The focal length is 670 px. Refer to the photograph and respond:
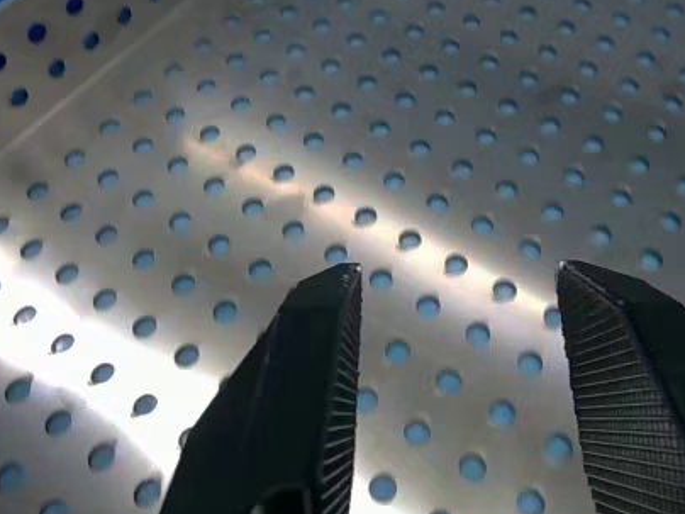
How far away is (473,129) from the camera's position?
0.762ft

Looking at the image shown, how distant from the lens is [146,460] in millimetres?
180

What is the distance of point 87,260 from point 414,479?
118 millimetres

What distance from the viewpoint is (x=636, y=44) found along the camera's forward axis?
0.822ft

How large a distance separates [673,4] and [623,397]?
0.248m

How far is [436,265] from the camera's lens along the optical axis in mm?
206

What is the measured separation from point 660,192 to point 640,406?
16.8cm

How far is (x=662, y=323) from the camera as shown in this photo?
0.074m

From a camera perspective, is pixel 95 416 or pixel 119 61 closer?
pixel 95 416

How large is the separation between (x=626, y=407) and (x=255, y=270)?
148 millimetres

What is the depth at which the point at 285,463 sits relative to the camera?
0.062m

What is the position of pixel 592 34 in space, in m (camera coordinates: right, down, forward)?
(0.099, -0.088, 0.254)

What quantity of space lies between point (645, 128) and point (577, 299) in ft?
0.543

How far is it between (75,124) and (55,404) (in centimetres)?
10.2

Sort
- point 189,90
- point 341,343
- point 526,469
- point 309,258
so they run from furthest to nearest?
point 189,90, point 309,258, point 526,469, point 341,343

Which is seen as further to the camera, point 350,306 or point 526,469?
point 526,469

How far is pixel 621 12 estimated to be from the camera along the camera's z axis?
0.261 meters

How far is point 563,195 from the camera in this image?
21.7 cm

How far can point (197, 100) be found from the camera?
244 millimetres

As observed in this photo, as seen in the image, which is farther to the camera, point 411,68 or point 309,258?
point 411,68

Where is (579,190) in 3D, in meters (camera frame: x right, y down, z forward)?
(0.079, -0.022, 0.218)

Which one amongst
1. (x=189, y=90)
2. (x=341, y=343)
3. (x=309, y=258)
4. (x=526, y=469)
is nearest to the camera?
(x=341, y=343)

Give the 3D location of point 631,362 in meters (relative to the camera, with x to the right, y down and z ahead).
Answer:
(0.032, 0.012, 0.073)
